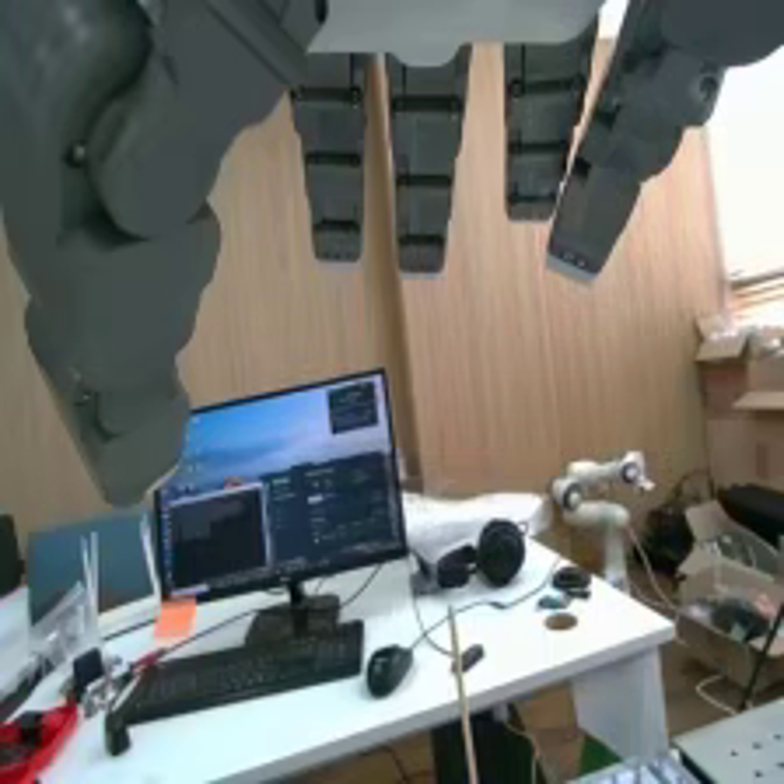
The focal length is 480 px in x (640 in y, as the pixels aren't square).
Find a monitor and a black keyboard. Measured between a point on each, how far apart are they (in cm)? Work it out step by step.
Monitor: at (288, 488), depth ≈ 107.5 cm
Black keyboard: at (176, 687), depth ≈ 88.0 cm
Difference across the image ≈ 29.9 cm
Depth difference = 107.5 − 88.0 = 19.5 cm
Total distance = √(difference across the image² + depth difference²) = √(29.9² + 19.5²) = 35.7 cm
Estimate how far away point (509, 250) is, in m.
2.785
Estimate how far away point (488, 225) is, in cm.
275.8
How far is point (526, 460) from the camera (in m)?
2.794
